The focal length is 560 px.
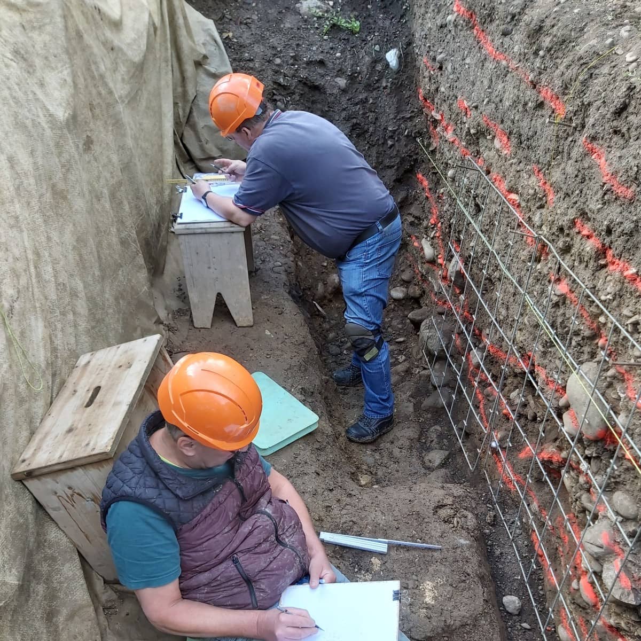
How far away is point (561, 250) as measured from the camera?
2590 millimetres

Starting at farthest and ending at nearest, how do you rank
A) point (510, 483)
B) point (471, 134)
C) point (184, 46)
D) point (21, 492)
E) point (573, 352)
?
point (184, 46) > point (471, 134) > point (510, 483) > point (573, 352) > point (21, 492)

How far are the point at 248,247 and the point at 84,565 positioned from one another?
8.52 ft

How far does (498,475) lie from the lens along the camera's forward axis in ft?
9.74

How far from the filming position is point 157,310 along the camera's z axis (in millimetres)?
3715

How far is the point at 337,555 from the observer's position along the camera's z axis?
2.53 m

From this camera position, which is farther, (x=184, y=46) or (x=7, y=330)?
(x=184, y=46)

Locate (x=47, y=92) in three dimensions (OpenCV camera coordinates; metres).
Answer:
(-1.28, -1.07, 2.64)

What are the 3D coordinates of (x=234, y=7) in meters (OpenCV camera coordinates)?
(-0.84, -3.07, 5.52)

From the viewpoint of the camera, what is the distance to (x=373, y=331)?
11.3ft

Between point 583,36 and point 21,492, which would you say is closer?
point 21,492

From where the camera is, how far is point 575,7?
2.83 metres

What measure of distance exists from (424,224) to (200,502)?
336 cm

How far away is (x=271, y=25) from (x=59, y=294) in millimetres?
4177

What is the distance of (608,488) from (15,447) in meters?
2.14

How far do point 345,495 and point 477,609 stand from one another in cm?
80

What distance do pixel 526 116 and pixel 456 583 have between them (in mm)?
2308

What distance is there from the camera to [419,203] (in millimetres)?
4734

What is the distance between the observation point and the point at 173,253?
167 inches

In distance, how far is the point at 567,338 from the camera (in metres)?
2.48

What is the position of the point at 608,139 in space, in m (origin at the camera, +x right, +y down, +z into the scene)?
(1.17, -0.74, 2.28)

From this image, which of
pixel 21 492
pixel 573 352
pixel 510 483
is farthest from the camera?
pixel 510 483

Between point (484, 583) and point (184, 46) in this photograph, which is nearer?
point (484, 583)
